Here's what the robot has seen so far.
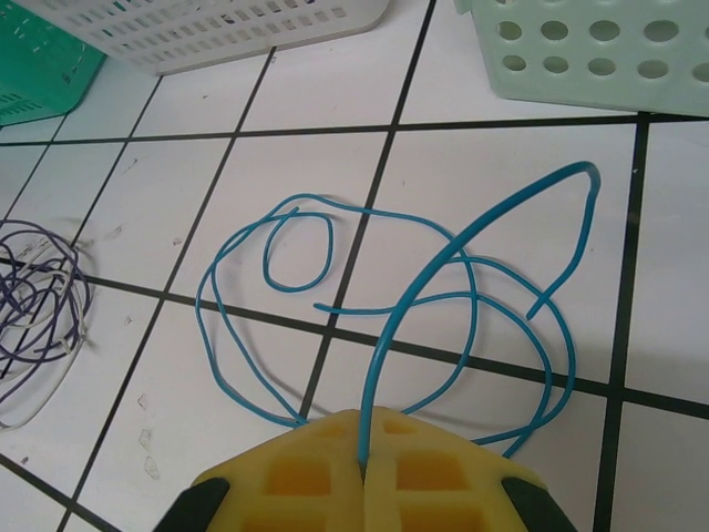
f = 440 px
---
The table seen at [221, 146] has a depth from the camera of 25.3 centimetres.
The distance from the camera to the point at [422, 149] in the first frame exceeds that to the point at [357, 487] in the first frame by 13.2 centimetres.
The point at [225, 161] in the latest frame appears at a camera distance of 24.6 centimetres.
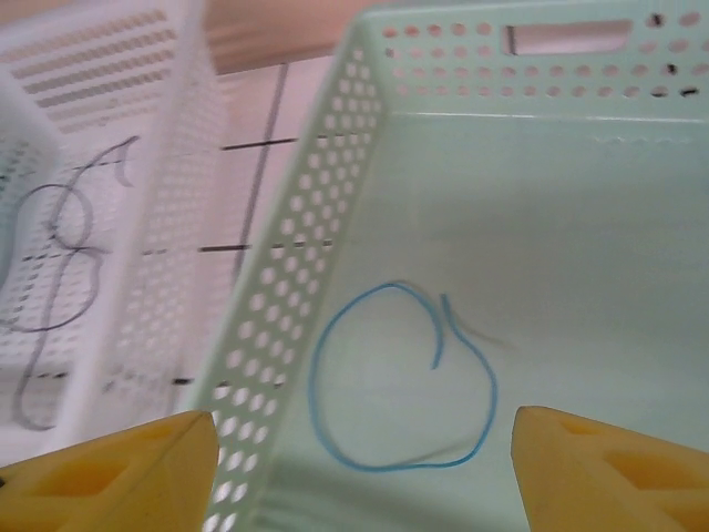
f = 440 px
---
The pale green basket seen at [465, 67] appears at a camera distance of 28.6 centimetres.
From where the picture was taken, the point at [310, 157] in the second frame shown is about 24.6 centimetres away.
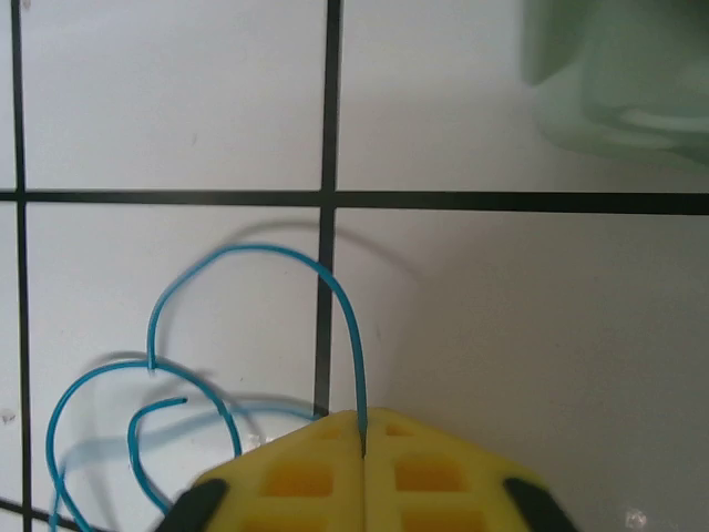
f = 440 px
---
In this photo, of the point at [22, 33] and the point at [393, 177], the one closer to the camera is the point at [393, 177].
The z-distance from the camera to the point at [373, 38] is 9.5 centimetres.
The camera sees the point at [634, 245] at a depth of 8.3 centimetres.
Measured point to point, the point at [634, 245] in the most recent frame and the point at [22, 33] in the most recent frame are 16.9 centimetres apart.
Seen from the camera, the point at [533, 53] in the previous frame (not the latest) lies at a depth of 26.8 centimetres.
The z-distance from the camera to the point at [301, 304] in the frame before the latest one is 25.7 centimetres.
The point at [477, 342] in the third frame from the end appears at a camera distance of 15.0 centimetres.
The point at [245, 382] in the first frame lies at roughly 18.2 centimetres from the camera.
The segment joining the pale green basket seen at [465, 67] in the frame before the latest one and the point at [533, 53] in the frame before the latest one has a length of 4.1 centimetres.
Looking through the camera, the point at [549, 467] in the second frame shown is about 7.7 centimetres away.
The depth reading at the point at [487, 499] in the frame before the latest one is 21.1 centimetres.
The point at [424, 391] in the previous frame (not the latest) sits 24.2 centimetres from the camera.
